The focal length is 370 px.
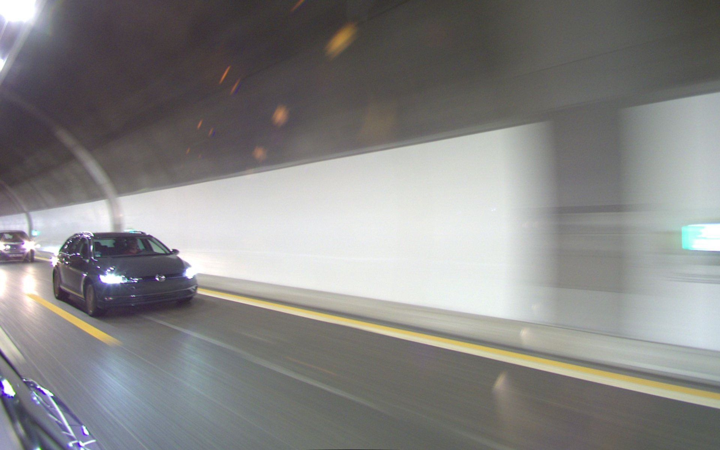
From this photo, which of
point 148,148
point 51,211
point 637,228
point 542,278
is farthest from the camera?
point 51,211

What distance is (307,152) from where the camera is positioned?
892 centimetres

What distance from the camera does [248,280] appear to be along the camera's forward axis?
1070 cm

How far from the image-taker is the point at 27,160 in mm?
22250

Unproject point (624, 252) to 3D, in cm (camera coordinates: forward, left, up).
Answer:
(512, -370, -38)

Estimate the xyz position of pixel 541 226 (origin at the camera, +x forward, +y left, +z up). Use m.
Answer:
(5.85, -2.93, -0.04)

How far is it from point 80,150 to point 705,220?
21.2 meters

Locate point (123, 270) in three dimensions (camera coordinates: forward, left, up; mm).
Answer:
(7802, 4807, -945)

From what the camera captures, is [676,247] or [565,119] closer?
[676,247]

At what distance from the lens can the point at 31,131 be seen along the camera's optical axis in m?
18.2

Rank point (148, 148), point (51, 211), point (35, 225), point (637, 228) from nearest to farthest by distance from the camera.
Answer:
point (637, 228)
point (148, 148)
point (51, 211)
point (35, 225)

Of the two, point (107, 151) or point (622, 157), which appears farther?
point (107, 151)

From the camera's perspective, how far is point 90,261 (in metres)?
7.67

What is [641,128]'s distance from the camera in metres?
4.92

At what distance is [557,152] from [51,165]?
82.3ft

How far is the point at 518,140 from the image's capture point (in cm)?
590

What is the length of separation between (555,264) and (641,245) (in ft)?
3.54

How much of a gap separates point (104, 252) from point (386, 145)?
667 cm

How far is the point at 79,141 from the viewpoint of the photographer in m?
16.5

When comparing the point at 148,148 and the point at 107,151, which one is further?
the point at 107,151

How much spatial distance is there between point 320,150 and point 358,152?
1.06 metres

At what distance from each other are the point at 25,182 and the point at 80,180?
10.7 meters

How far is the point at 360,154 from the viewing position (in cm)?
799
